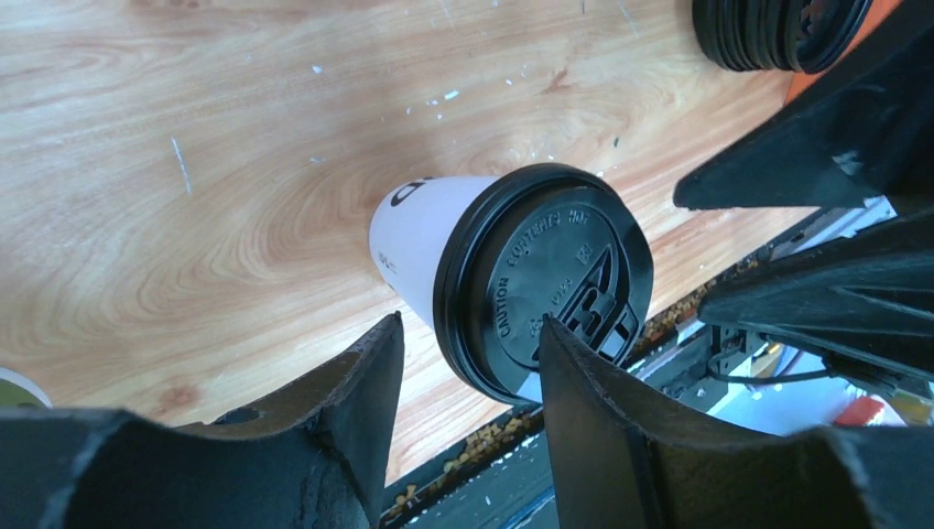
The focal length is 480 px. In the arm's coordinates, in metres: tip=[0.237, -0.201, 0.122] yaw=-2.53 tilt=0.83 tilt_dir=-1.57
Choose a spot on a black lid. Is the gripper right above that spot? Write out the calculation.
Black lid: pixel (546, 254)
Going straight down, the gripper lands at: (463, 320)
Error right in the picture ~ 0.027 m
Error up in the picture ~ 0.020 m
Picture right, in the arm's axes = (cos(yaw), sin(yaw)) = (cos(-2.53), sin(-2.53)) = (-0.819, -0.574)
Picture up, in the arm's axes = (-sin(yaw), cos(yaw)) = (0.574, -0.819)
Move = error right * picture right + error up * picture up = 0.027 * (-0.819, -0.574) + 0.020 * (0.574, -0.819) = (-0.011, -0.032) m
Goal = tip + move = (0.237, -0.201) + (-0.011, -0.032) = (0.226, -0.233) m
Distance to move = sqrt((-0.011)**2 + (-0.032)**2) = 0.034 m
Lined up (within 0.02 m)? 0.034 >= 0.02, so no
